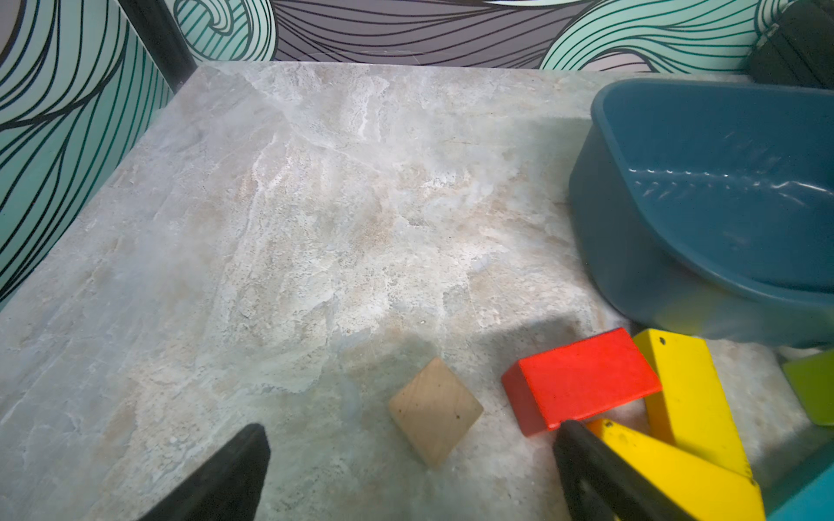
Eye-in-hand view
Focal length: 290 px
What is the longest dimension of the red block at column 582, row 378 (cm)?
Around 6.1 cm.
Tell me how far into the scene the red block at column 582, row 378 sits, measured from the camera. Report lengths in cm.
Around 12.5 cm.
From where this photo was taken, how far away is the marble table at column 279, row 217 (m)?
Around 0.206 m.
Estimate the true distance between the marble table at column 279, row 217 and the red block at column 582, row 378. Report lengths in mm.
Around 200 mm.
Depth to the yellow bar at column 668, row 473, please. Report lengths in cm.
Around 10.8 cm.
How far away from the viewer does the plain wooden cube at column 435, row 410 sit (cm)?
Around 11.7 cm.
